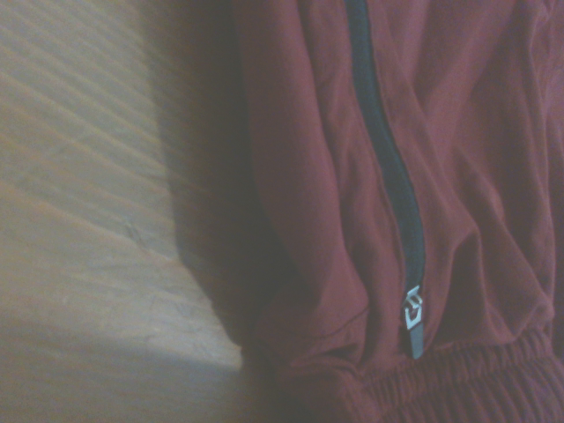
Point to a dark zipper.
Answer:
[388, 176]

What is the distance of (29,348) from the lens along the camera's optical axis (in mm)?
94

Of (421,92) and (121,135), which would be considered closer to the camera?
(121,135)

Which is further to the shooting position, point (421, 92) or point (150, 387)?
point (421, 92)

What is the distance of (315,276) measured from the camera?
122mm

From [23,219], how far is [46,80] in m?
0.025

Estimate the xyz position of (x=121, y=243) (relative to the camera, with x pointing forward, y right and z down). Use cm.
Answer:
(10.6, -3.1, 0.5)

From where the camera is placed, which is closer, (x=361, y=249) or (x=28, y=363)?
(x=28, y=363)

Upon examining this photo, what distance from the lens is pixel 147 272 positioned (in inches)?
4.35

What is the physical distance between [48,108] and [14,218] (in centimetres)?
2.0

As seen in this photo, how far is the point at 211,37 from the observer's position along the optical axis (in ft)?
0.399

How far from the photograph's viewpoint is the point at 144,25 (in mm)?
109

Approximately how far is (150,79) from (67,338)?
53 millimetres

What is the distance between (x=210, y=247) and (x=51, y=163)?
0.130 feet

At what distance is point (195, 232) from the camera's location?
11.9 cm

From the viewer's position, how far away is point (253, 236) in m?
0.133

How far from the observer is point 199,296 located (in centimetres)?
12.0

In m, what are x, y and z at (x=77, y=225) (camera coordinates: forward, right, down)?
(0.100, -0.037, 0.001)
